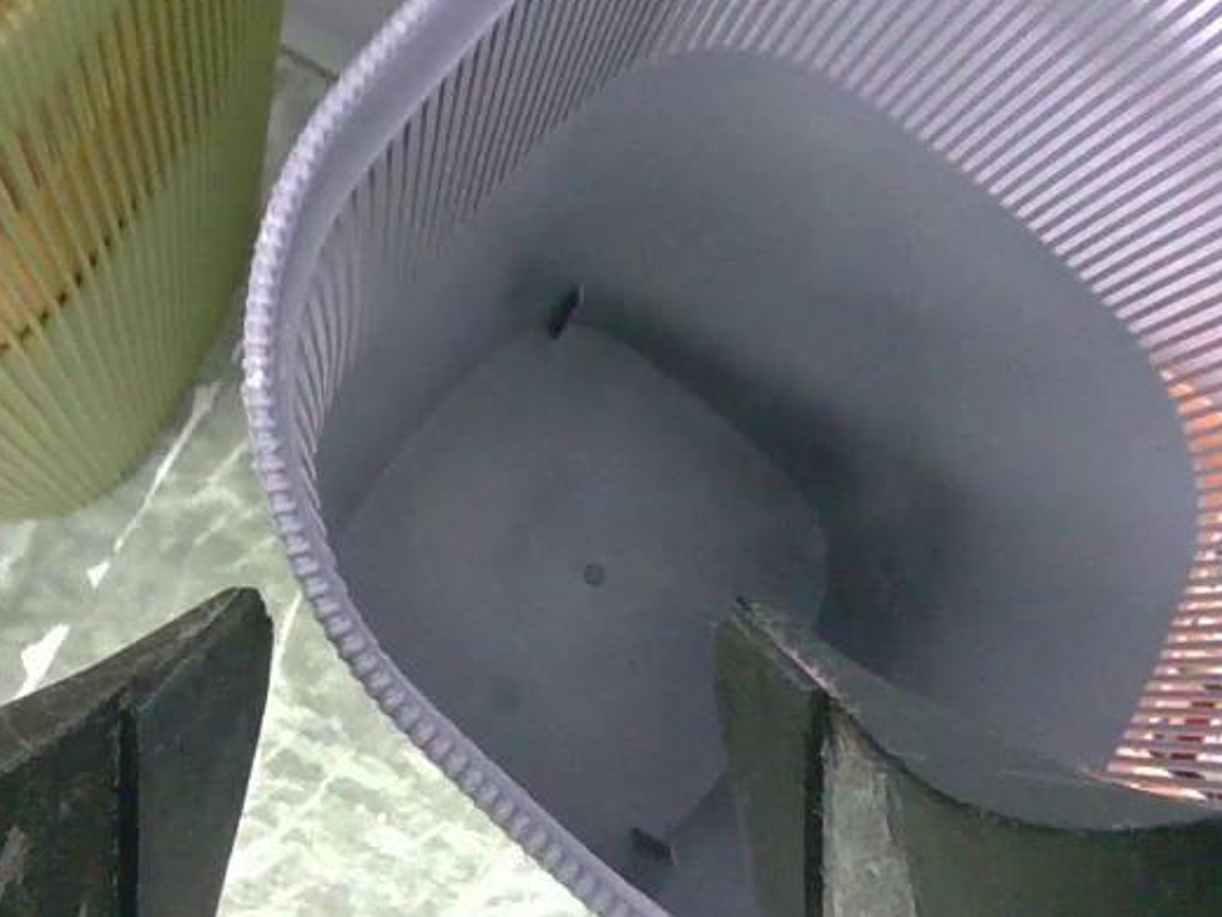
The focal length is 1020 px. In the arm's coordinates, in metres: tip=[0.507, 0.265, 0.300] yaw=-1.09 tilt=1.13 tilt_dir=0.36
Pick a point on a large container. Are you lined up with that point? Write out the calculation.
Large container: at (873, 280)
Going straight down, the gripper lands at: (352, 696)
Gap right in the image ≈ 0.154 m
Gap up in the image ≈ 0.132 m
Image right, in the arm's axes = (cos(yaw), sin(yaw)) = (cos(-1.09), sin(-1.09)) = (0.462, -0.887)
Image up, in the arm's axes = (-sin(yaw), cos(yaw)) = (0.887, 0.462)
Move = gap right × image right + gap up × image up = 0.154 × (0.462, -0.887) + 0.132 × (0.887, 0.462) = (0.188, -0.076) m
Goal = tip + move = (0.507, 0.265) + (0.188, -0.076) = (0.695, 0.189) m
Length of the move = √(0.188² + (-0.076)²) = 0.203 m
Lined up (within 0.02 m)? 0.203 ≥ 0.02, so no
